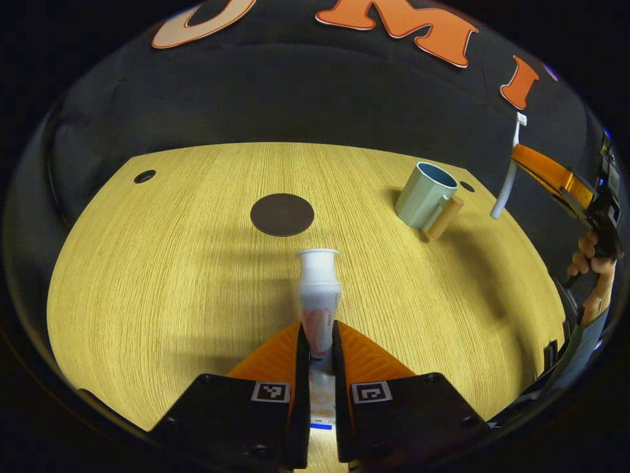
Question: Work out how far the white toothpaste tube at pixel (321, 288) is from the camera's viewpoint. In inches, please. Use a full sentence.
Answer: The white toothpaste tube at pixel (321, 288) sits 5.0in from the camera.

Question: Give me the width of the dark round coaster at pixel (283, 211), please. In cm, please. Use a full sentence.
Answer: A gripper closing on the dark round coaster at pixel (283, 211) needs an opening of about 9.8cm.

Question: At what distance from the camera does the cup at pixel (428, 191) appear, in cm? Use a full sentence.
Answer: The cup at pixel (428, 191) appears at a camera distance of 28.2cm.

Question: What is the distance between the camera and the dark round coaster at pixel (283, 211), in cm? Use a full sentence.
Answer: Relative to the camera, the dark round coaster at pixel (283, 211) sits at a depth of 31.9cm.

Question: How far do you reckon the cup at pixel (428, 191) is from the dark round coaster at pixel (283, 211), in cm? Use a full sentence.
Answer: In the real scene, the cup at pixel (428, 191) and the dark round coaster at pixel (283, 211) are separated by 22.8cm, point to point.

